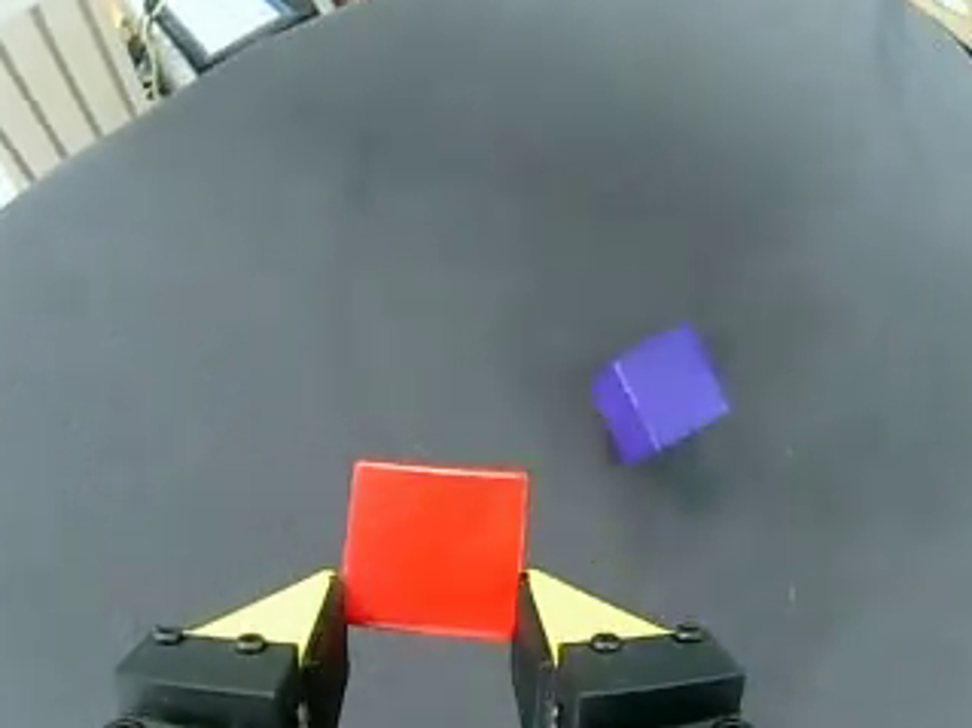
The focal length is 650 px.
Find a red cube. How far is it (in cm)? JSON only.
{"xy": [434, 543], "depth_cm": 11.4}
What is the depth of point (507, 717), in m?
0.17
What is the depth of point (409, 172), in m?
0.24
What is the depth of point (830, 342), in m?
0.23
